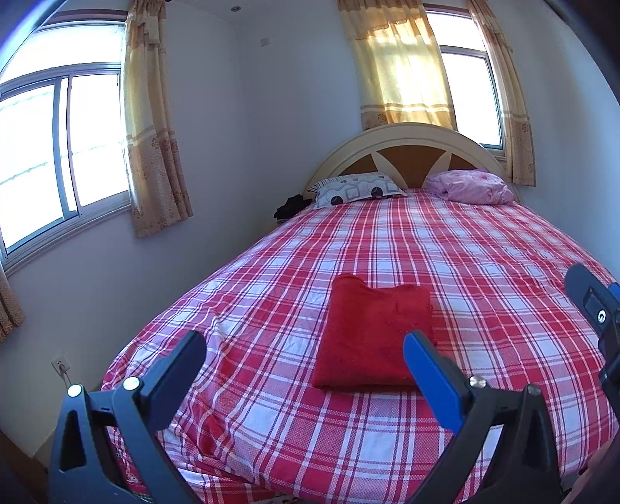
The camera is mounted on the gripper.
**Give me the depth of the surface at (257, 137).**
~79.0 inches.

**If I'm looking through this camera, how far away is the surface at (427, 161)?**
~61.5 inches.

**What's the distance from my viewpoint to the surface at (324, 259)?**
~29.7 inches.

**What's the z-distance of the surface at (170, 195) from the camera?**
~46.5 inches.

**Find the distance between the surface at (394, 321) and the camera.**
~14.7 inches.

